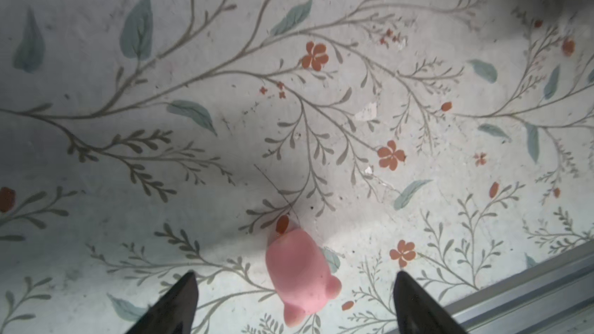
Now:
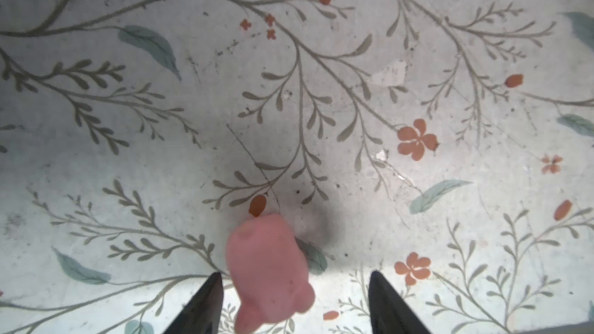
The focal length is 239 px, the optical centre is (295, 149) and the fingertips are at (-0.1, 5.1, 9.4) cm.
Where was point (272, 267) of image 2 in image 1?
[307, 267]
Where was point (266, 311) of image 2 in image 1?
[307, 304]
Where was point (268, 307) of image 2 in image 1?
[307, 300]
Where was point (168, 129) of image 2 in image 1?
[208, 175]
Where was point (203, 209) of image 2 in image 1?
[239, 235]
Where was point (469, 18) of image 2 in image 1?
[412, 70]
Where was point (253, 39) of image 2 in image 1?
[269, 100]
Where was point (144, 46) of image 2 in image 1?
[187, 114]
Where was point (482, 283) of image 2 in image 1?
[453, 254]
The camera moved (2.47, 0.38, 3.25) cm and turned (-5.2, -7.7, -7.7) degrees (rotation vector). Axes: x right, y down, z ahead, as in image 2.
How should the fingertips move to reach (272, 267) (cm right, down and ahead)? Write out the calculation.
Match in image 1: (307, 267)
Lens distortion: small
Corrected for the turn = (307, 267) rotated by (5.2, 7.7, 7.7) degrees = (324, 245)
Parallax in x = 324 - 272 = 52 px
Pixels from centre = 324 - 295 = 29 px
Depth = (focal length * move right - pixels from centre * move ahead) / parallax = (239 * 2.47 - 29 * 3.25) / 52 = (590.33 - 94.25) / 52 = 496.08 / 52 = 9.5 cm
Right of the camera ~ -0.9 cm
Down from the camera ~ 4.4 cm
From the fingertips = (right, down, depth) - fingertips = (-0.9, 4.4, 9.5) - (-0.1, 5.1, 9.4) = (-0.8, -0.7, 0.1) cm
Between the fingers? yes
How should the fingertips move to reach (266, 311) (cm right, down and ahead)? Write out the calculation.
Match in image 1: (307, 304)
Lens distortion: small
Corrected for the turn = (307, 304) rotated by (5.2, 7.7, 7.7) degrees = (319, 278)
Parallax in x = 319 - 266 = 53 px
Pixels from centre = 319 - 295 = 24 px
Depth = (focal length * move right - pixels from centre * move ahead) / parallax = (239 * 2.47 - 24 * 3.25) / 53 = (590.33 - 78) / 53 = 512.33 / 53 = 9.7 cm
Right of the camera ~ -1.1 cm
Down from the camera ~ 6.1 cm
From the fingertips = (right, down, depth) - fingertips = (-1.1, 6.1, 9.7) - (-0.1, 5.1, 9.4) = (-1.0, 1.0, 0.3) cm
Between the fingers? maybe
